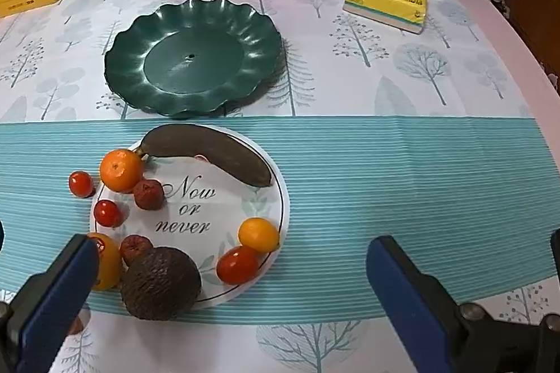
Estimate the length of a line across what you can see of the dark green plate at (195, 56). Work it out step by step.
Real span ≈ 23.9 cm
Opposite edges: (105, 76), (280, 38)
Span in pixels = sqrt((280 - 105)^2 + (76 - 38)^2) = 179 px
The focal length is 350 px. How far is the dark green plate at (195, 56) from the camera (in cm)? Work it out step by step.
Distance = focal length * real span / span in pixels = 350 * 23.9 / 179 = 46.7 cm
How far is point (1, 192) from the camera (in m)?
0.36
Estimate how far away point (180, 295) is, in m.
0.25
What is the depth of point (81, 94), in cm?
44.7
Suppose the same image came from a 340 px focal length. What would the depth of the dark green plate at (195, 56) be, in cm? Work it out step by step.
Distance = focal length * real span / span in pixels = 340 * 23.9 / 179 = 45.4 cm
